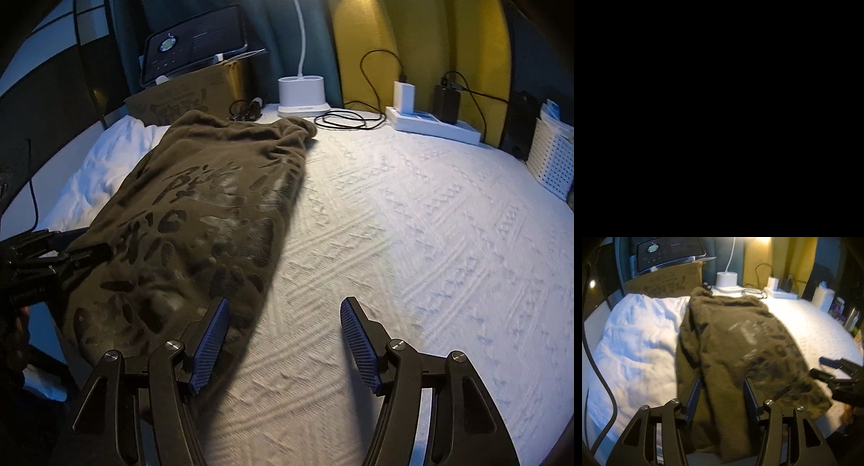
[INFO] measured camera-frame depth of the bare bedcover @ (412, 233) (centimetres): 16.0
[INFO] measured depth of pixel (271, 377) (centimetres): 10.8
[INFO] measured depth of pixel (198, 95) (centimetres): 33.7
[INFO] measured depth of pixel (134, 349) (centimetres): 9.8
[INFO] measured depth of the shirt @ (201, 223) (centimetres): 15.1
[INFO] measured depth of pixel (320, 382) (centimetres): 10.3
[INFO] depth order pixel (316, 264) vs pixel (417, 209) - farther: pixel (417, 209)
